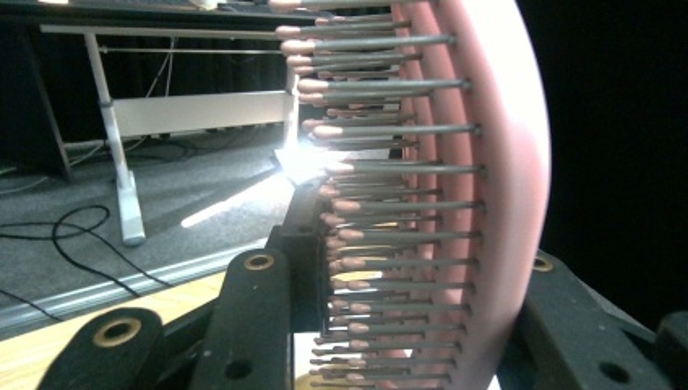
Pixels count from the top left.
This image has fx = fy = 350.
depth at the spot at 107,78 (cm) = 141.3
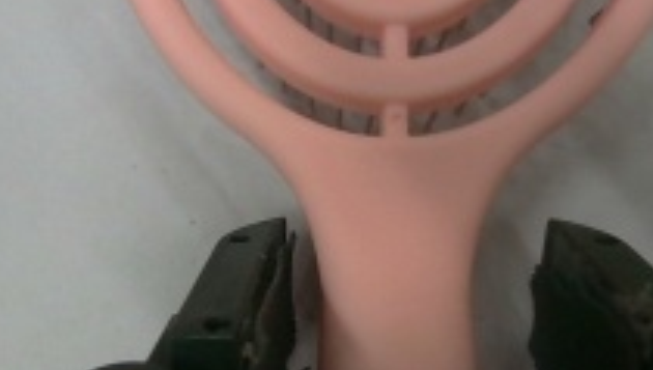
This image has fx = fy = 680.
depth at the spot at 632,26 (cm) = 8.3
